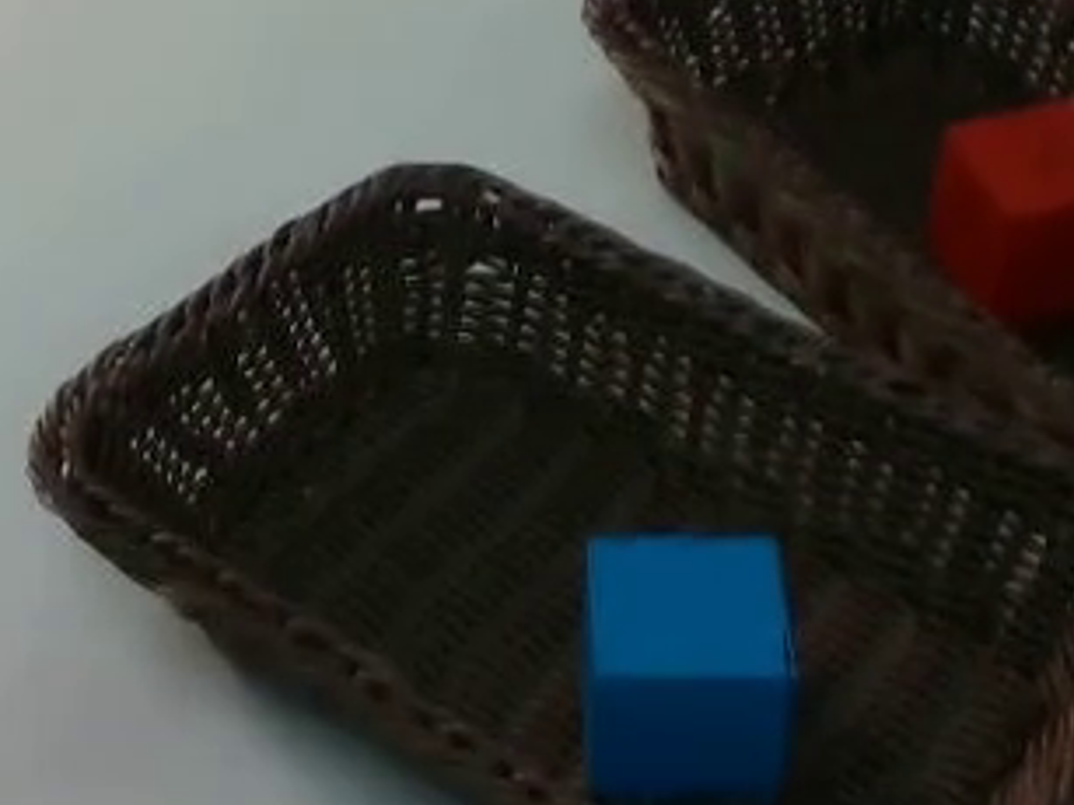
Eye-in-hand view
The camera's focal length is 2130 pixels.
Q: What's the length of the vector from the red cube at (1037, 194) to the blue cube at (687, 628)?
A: 218 mm
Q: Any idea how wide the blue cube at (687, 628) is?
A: 51 mm
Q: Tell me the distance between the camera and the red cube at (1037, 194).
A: 669 mm
